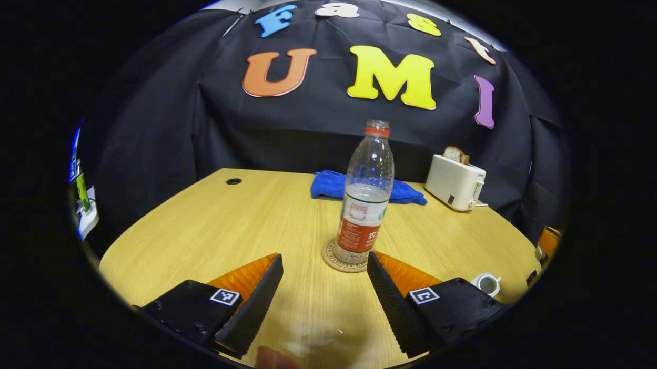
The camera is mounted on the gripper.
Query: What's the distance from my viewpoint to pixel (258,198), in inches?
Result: Roughly 15.8 inches.
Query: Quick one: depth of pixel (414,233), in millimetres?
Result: 311 millimetres or so.
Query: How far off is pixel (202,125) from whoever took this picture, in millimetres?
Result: 552 millimetres.
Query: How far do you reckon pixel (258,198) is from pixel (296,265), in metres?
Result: I'd say 0.248 metres.
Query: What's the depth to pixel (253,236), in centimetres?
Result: It's roughly 25.9 centimetres from the lens.
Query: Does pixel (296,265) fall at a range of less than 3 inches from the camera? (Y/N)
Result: N
